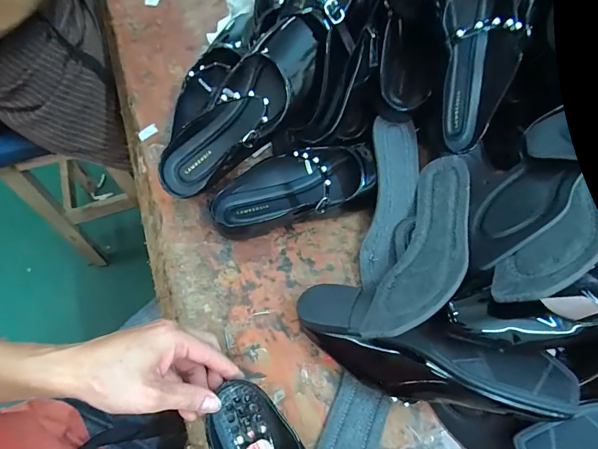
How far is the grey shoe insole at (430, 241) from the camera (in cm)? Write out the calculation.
Opposite edges: (464, 157), (393, 337)
Physical span across the view ≈ 18.5 cm
Span in the image = √((464 − 393)² + (337 − 157)²) = 193 px
Focal length ≈ 380 px
Depth = focal length × physical span / span in the image = 380 × 18.5 / 193 = 36.4 cm
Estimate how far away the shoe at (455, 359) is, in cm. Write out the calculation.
Opposite edges: (297, 313), (579, 409)
Physical span across the view ≈ 26.5 cm
Span in the image = √((579 − 297)² + (409 − 313)²) = 298 px
Depth = focal length × physical span / span in the image = 380 × 26.5 / 298 = 33.8 cm
